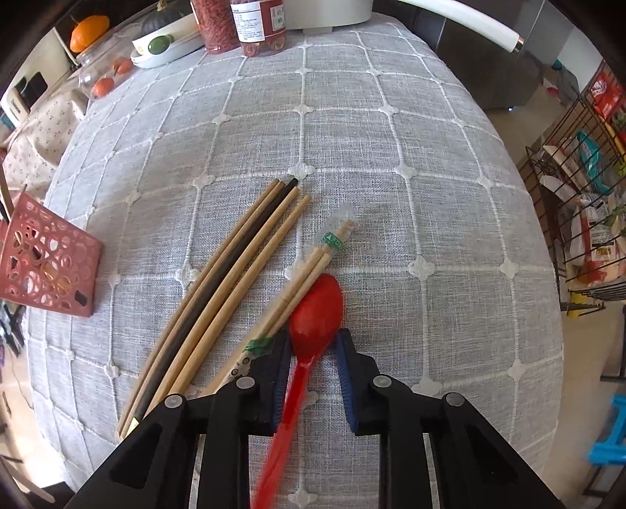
Q: Distance from camera: which is greater, pixel column 211, row 385 or pixel column 163, row 232?
A) pixel column 163, row 232 B) pixel column 211, row 385
A: A) pixel column 163, row 232
Q: Distance from camera: which is greater, pixel column 213, row 200 or pixel column 183, row 319?
A) pixel column 183, row 319 B) pixel column 213, row 200
A: B) pixel column 213, row 200
Q: Where along the depth axis is pixel column 269, row 153, counting from the camera?
A) 15.6cm B) 8.2cm
A: A) 15.6cm
Q: Taking 27cm as the threshold, is pixel column 240, row 142 beyond it from the camera?
A) No B) Yes
A: A) No
Q: Estimate depth: pixel column 276, row 159.
A) 7.6cm B) 15.4cm
A: B) 15.4cm
